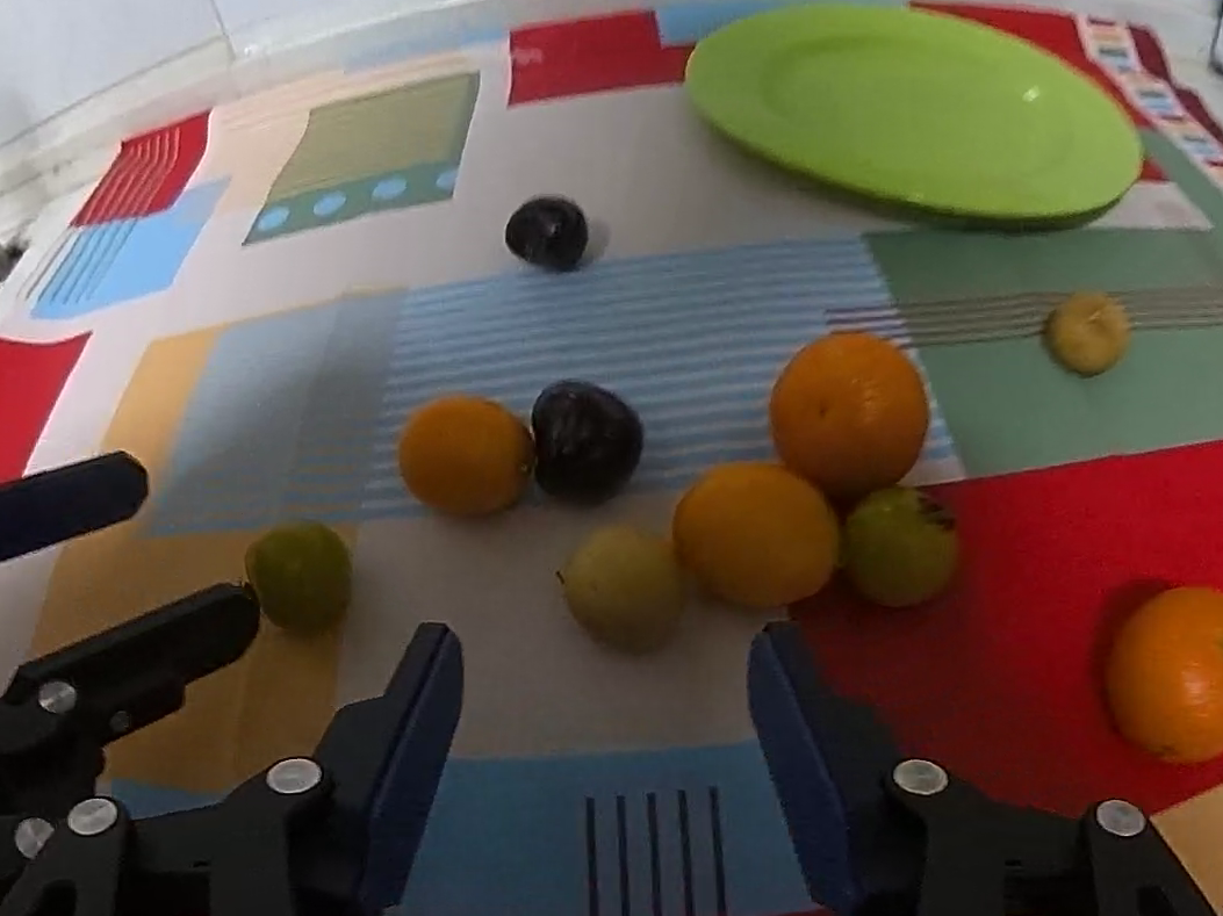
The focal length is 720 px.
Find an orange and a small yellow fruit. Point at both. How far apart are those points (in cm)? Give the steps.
Orange: pixel (849, 410), depth ≈ 15.6 cm
Small yellow fruit: pixel (624, 583), depth ≈ 14.9 cm
Difference across the image ≈ 6.3 cm
Depth difference = 15.6 − 14.9 = 0.7 cm
Straight-line distance = √(difference across the image² + depth difference²) = √(6.3² + 0.7²) = 6.3 cm
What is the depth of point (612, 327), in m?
0.227
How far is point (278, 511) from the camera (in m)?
0.200
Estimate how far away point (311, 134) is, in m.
0.360
